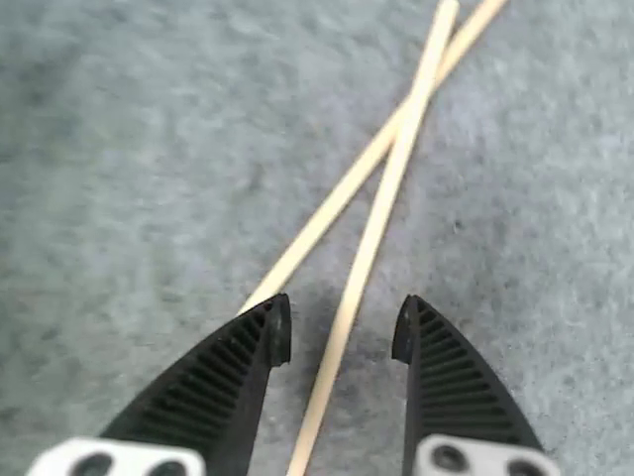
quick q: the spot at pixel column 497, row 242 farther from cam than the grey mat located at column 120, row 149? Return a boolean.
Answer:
True
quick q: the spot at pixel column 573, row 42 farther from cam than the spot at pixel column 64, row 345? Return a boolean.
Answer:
True
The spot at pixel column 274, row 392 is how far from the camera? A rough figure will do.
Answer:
Approx. 161 mm.
